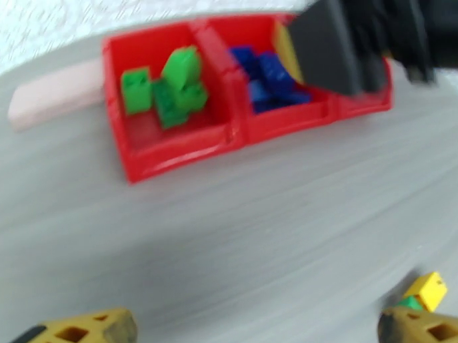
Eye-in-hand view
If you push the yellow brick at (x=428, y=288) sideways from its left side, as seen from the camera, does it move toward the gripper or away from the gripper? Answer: away from the gripper
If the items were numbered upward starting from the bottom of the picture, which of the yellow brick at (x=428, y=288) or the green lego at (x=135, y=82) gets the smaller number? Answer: the yellow brick
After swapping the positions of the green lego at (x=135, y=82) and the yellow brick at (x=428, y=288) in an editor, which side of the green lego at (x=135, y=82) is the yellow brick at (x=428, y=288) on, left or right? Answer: left
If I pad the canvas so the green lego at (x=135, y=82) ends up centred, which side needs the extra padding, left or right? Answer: left
